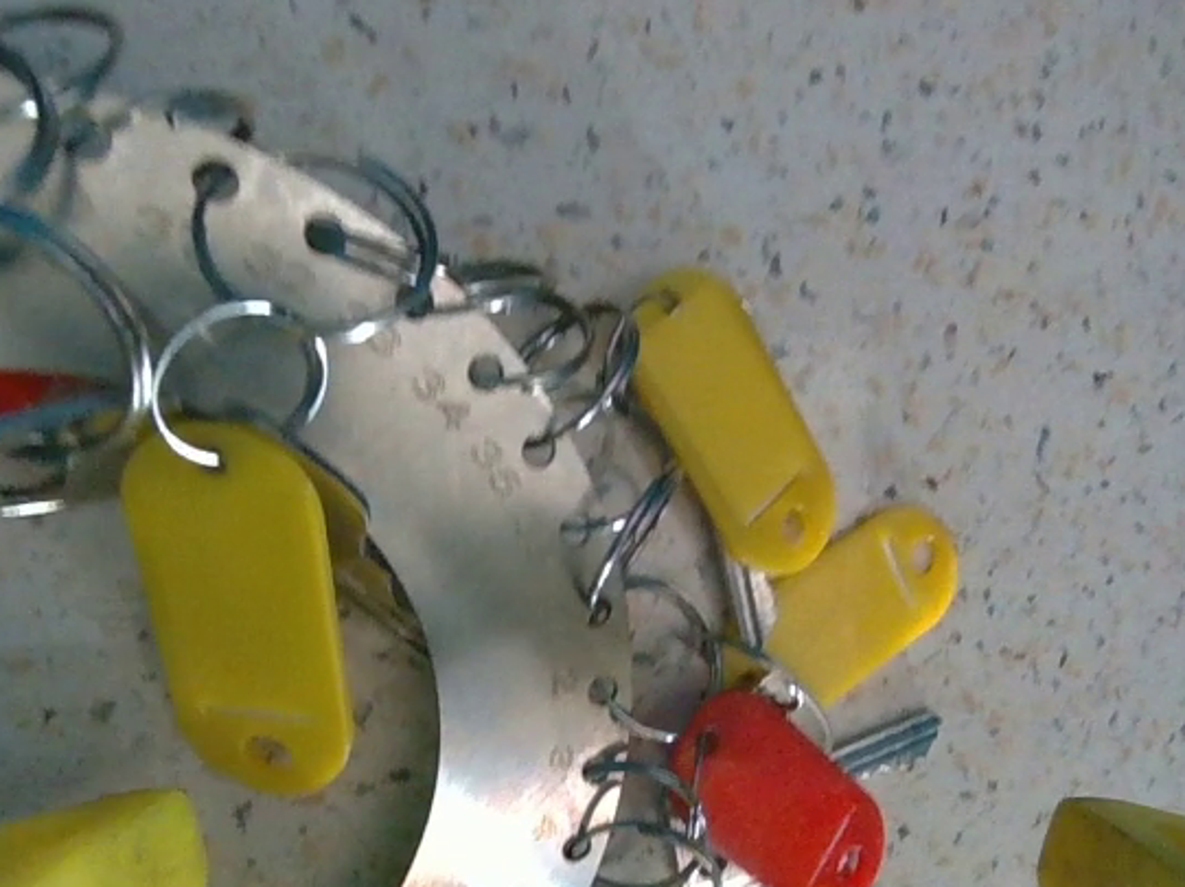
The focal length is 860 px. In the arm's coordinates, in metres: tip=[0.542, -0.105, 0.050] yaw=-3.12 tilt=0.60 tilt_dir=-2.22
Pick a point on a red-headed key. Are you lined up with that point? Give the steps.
Red-headed key: pixel (789, 815)
Spot straight below the gripper: (546, 771)
Error right in the image ≈ 0.038 m
Error up in the image ≈ -0.010 m
Image right, in the arm's axes = (cos(yaw), sin(yaw)) = (cos(-3.12), sin(-3.12)) = (-1.000, -0.022)
Image up, in the arm's axes = (-sin(yaw), cos(yaw)) = (0.022, -1.000)
Move = error right × image right + error up × image up = 0.038 × (-1.000, -0.022) + (-0.010) × (0.022, -1.000) = (-0.038, 0.009) m
Target = tip + move = (0.542, -0.105) + (-0.038, 0.009) = (0.504, -0.096) m
Length of the move = √((-0.038)² + 0.009²) = 0.039 m
Lined up (within 0.02 m)? 0.039 ≥ 0.02, so no
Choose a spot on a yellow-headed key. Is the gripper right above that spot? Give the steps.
Yellow-headed key: pixel (717, 395)
Spot straight below the gripper: (546, 771)
Error right in the image ≈ 0.026 m
Error up in the image ≈ 0.052 m
Image right, in the arm's axes = (cos(yaw), sin(yaw)) = (cos(-3.12), sin(-3.12)) = (-1.000, -0.022)
Image up, in the arm's axes = (-sin(yaw), cos(yaw)) = (0.022, -1.000)
Move = error right × image right + error up × image up = 0.026 × (-1.000, -0.022) + 0.052 × (0.022, -1.000) = (-0.025, -0.053) m
Target = tip + move = (0.542, -0.105) + (-0.025, -0.053) = (0.517, -0.158) m
Length of the move = √((-0.025)² + (-0.053)²) = 0.059 m
Lined up (within 0.02 m)? 0.059 ≥ 0.02, so no
